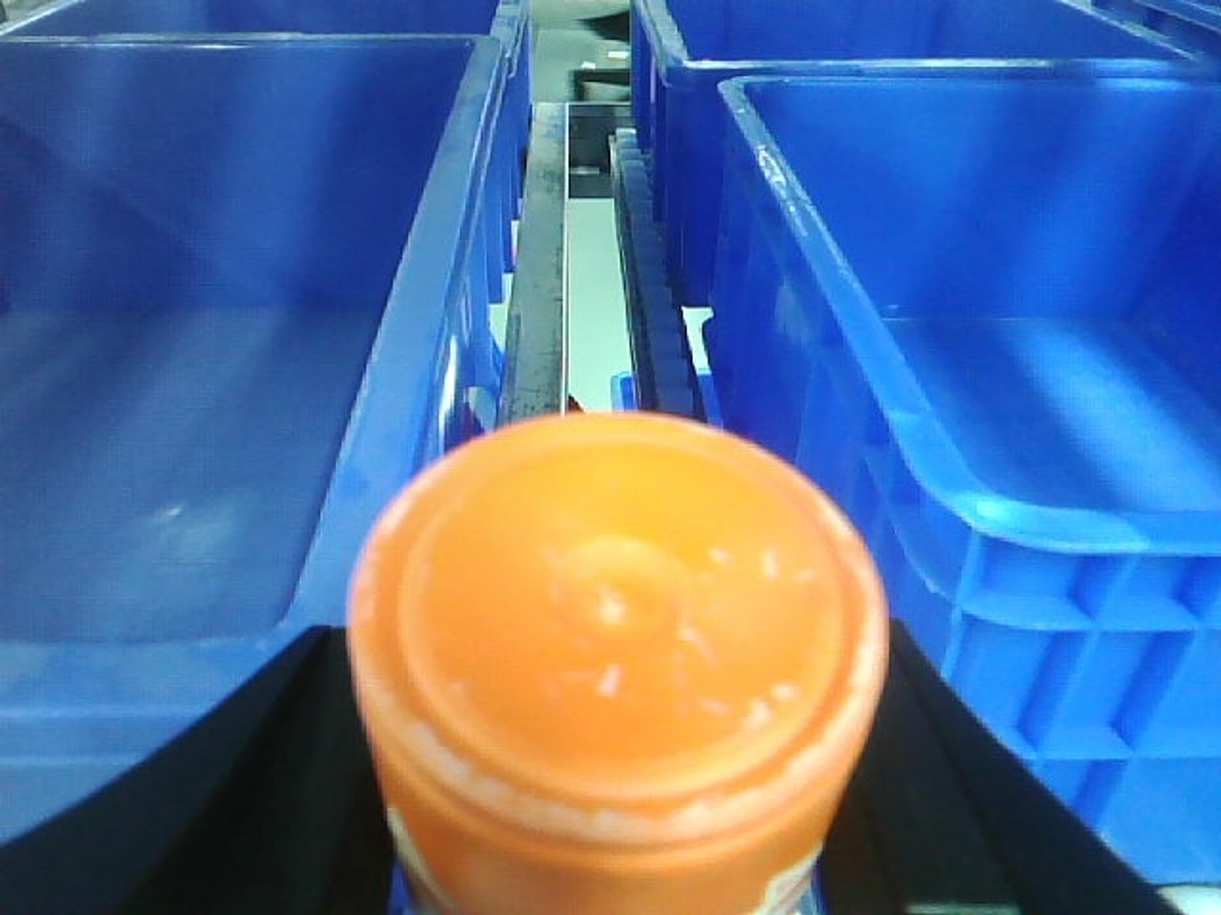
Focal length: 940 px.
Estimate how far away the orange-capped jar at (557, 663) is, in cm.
8.2
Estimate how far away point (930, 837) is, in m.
0.08
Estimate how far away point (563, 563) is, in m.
0.09
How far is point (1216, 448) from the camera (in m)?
0.50
